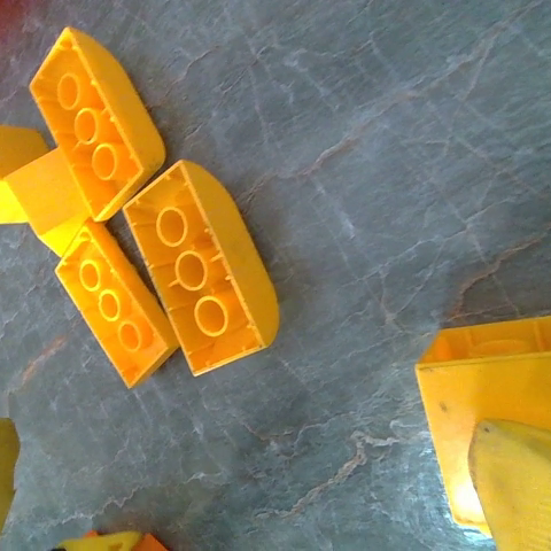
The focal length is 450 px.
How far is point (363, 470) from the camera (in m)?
0.147
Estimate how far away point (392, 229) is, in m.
0.131
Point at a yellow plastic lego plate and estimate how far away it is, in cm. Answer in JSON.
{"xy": [127, 321], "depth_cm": 18.0}
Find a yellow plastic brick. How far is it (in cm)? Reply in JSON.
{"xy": [209, 274], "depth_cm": 14.2}
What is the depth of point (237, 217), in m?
0.150
